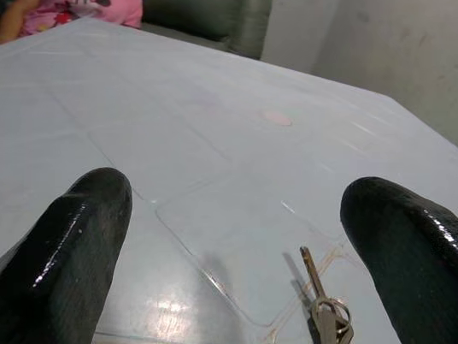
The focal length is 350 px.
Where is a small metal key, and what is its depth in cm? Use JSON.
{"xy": [334, 328], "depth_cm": 18.9}
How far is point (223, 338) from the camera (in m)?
0.172
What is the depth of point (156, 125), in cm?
36.7
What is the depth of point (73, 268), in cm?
6.4
